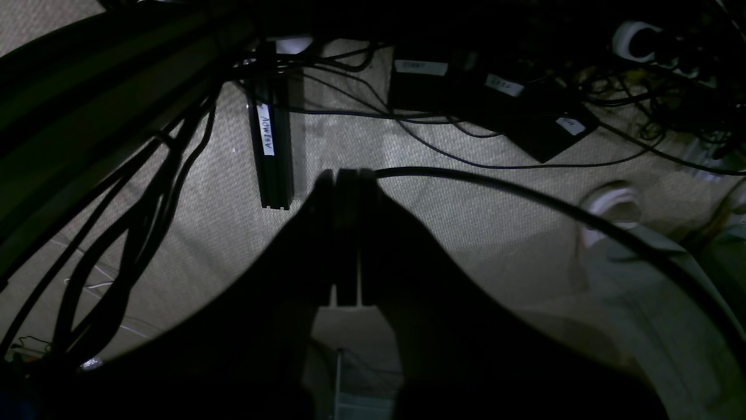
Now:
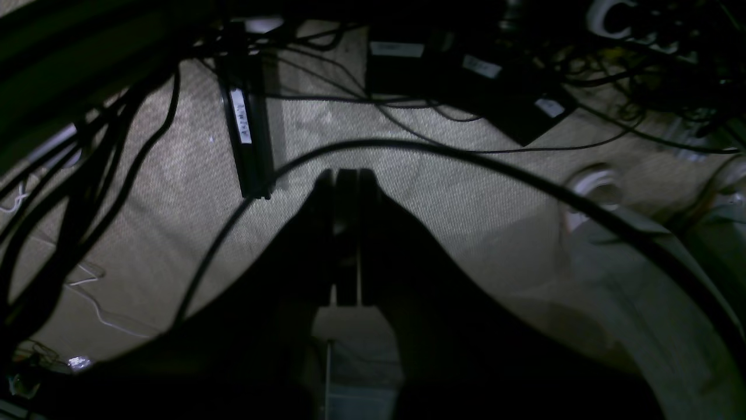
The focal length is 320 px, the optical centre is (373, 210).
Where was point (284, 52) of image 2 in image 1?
[309, 69]
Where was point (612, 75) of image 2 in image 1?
[634, 96]
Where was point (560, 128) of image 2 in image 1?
[580, 146]
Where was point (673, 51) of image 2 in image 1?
[694, 76]
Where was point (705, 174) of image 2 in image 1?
[720, 193]
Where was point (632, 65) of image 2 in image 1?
[653, 86]
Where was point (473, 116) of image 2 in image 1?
[492, 133]
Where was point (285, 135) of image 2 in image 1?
[306, 147]
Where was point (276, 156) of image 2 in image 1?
[296, 167]
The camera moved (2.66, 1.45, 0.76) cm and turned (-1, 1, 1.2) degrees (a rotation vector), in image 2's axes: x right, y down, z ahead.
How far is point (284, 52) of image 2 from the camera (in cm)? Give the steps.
Same point in image 1: (309, 69)
Lens distortion: small
With the camera's turn undone = (309, 69) rotated by (1, -1, -1.2) degrees = (300, 63)
Disparity in x = 300 − 284 = 16 px
Pixels from centre = 300 − 373 = -73 px
Depth = (focal length × move right − pixels from centre × move ahead) / disparity = (320 × 2.66 − (-73) × 0.76) / 16 = (851.2 − (-55.48)) / 16 = 906.68 / 16 = 56.7 cm
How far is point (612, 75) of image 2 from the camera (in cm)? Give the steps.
Same point in image 1: (634, 96)
Lens distortion: small
With the camera's turn undone = (634, 96) rotated by (1, -1, -1.2) degrees = (624, 86)
Disparity in x = 624 − 612 = 12 px
Pixels from centre = 624 − 373 = 251 px
Depth = (focal length × move right − pixels from centre × move ahead) / disparity = (320 × 2.66 − 251 × 0.76) / 12 = (851.2 − 190.76) / 12 = 660.44 / 12 = 55.0 cm
